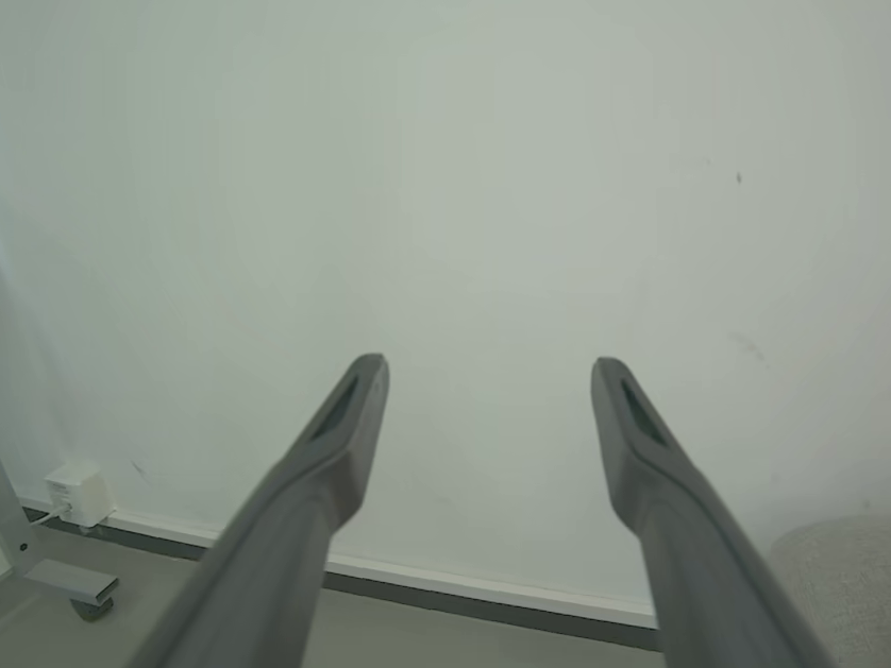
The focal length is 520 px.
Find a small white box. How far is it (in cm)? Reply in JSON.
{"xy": [76, 484], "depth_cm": 85.3}
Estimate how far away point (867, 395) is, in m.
0.488
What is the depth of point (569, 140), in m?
0.489
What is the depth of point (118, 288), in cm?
72.3
